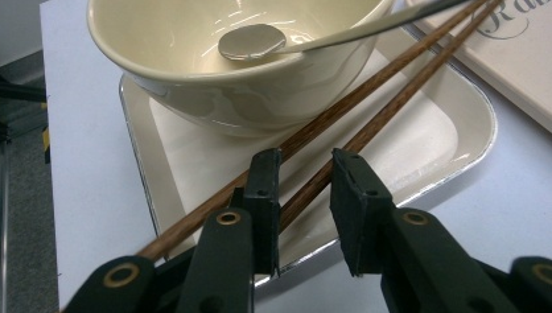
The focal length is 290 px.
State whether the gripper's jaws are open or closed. Partly open
Okay, the chopsticks at (375, 126) versus the bowl at (194, 58): which one's closer to the camera? The chopsticks
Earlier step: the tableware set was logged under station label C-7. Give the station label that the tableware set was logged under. C-7
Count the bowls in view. There is one bowl.
Tell me if the dish at (458, 140) is farther away than the point at (102, 57). True or false? False
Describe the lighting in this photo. Fairly even indoor lighting
